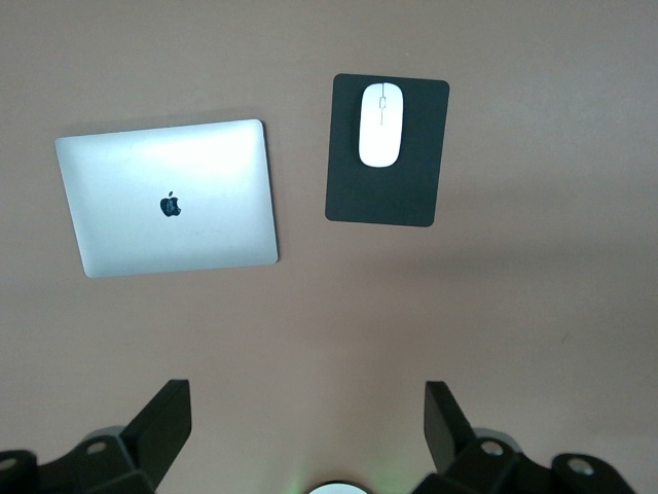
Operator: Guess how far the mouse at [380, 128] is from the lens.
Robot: About 55.2 cm from the camera.
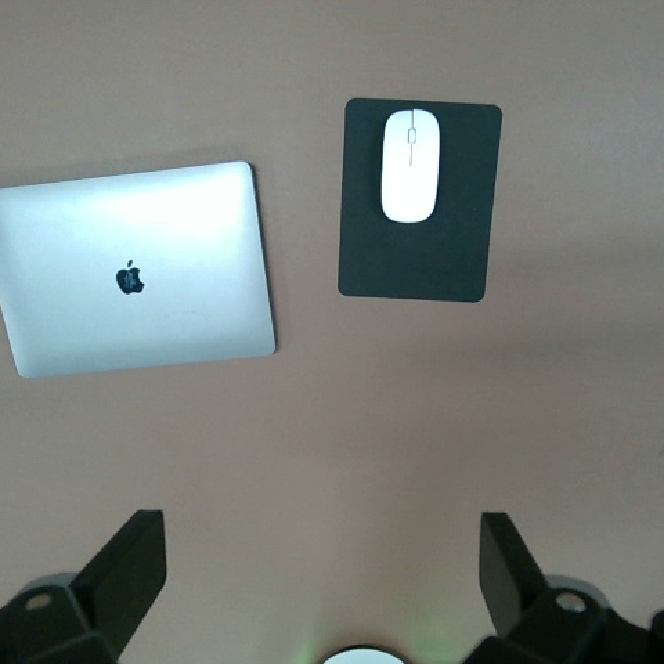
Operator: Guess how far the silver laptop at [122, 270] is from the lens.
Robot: About 59.2 cm from the camera.
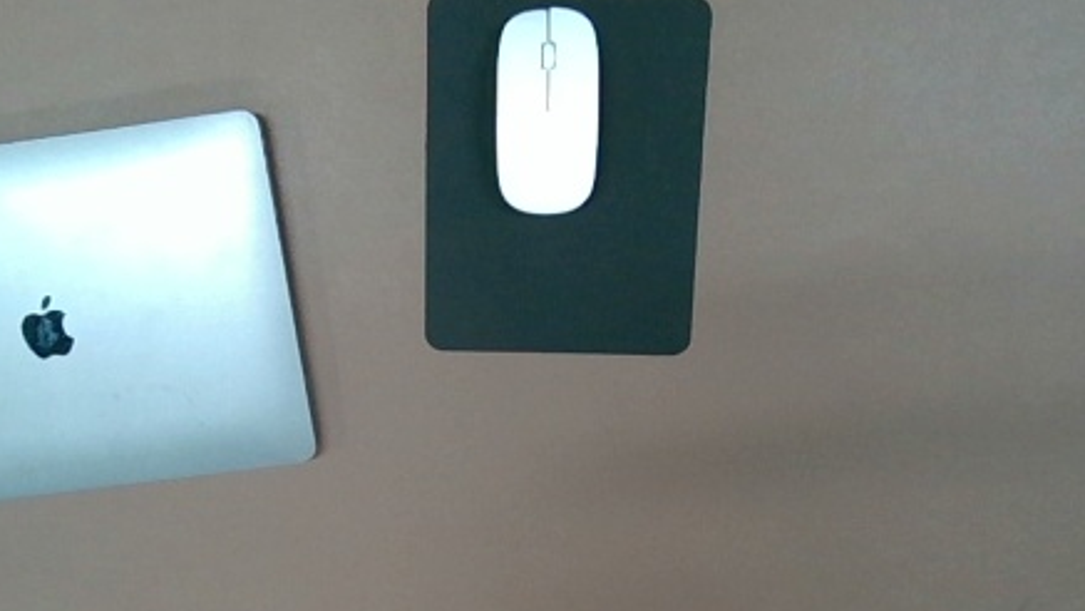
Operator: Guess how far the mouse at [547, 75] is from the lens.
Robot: About 54.1 cm from the camera.
